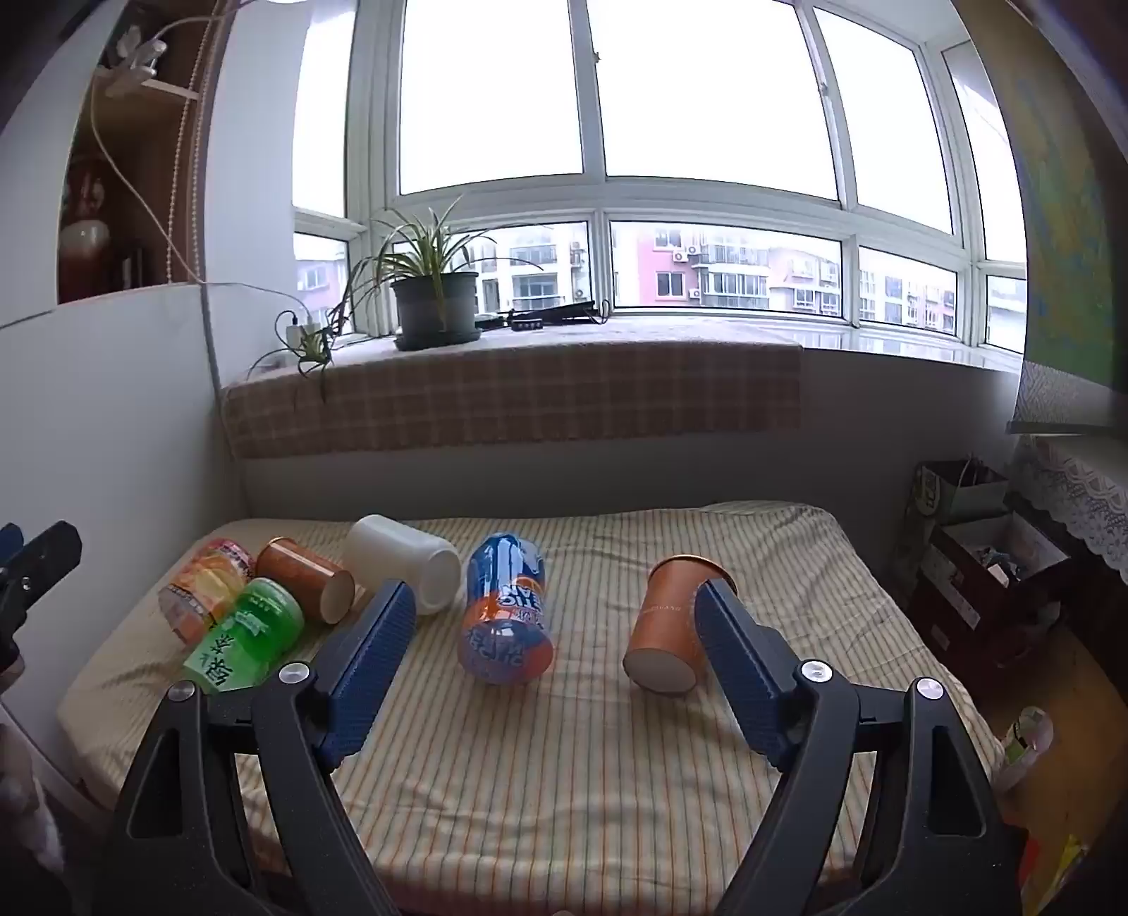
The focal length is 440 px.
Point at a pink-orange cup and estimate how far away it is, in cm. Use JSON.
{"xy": [204, 584], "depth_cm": 27.0}
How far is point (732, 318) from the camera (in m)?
1.188
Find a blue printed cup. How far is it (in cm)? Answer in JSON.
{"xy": [506, 619], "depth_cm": 25.9}
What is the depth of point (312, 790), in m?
0.042
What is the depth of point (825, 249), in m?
1.116
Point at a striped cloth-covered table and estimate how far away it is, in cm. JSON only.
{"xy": [565, 760], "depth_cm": 21.7}
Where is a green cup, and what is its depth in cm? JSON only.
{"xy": [247, 635], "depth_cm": 25.1}
